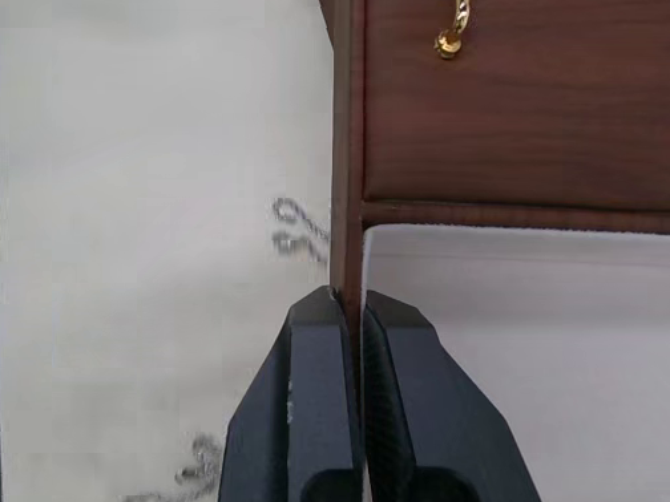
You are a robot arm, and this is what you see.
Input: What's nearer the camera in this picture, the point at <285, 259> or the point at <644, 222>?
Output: point at <644, 222>
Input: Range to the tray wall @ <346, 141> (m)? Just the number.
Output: 0.098
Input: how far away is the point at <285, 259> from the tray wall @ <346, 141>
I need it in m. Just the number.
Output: 0.135
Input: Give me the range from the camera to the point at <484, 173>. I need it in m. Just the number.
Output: 0.098
